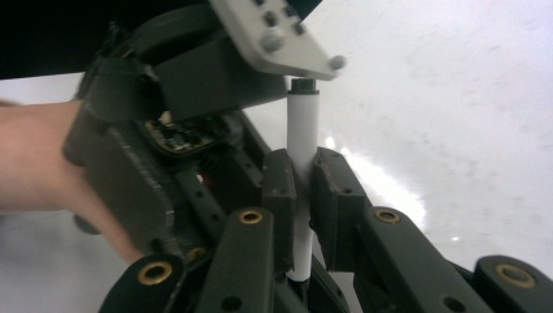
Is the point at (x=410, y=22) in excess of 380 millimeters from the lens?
no
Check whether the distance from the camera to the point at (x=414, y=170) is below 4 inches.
no
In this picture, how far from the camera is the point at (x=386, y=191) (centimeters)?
~21.1 centimeters
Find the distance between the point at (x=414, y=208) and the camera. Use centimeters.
~19.9 centimeters
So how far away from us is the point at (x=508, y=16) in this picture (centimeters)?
~22.1 centimeters
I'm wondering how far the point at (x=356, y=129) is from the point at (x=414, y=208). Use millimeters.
~78 millimeters
